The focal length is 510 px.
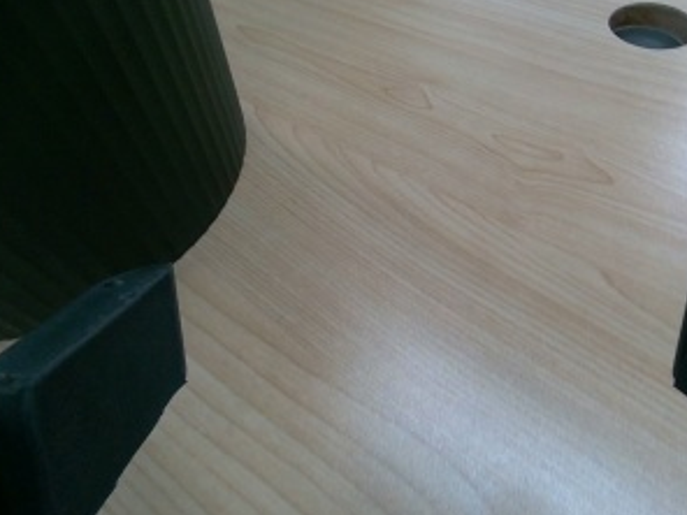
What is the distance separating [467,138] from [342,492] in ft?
0.56

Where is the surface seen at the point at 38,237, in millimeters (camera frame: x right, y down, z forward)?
(-102, -7, 178)

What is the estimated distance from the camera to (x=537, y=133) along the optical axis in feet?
0.80

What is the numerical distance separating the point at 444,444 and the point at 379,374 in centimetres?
3.4

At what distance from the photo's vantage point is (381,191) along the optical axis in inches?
9.34

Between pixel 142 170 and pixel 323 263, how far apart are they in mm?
79

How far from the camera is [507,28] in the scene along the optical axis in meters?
0.30

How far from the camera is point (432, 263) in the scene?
0.694 ft

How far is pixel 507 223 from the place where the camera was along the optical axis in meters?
0.22

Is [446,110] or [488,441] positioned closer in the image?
[488,441]

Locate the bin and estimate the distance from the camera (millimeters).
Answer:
(40, 124), 156 millimeters

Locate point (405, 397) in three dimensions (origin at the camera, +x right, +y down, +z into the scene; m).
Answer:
(0.023, 0.051, 0.184)

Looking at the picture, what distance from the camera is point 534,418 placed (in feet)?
0.57

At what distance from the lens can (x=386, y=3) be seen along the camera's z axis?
1.082 ft

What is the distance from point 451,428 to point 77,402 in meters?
0.14

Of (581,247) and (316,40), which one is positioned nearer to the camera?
(581,247)

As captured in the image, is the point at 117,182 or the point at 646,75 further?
the point at 646,75

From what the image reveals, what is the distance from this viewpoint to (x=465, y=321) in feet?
0.64
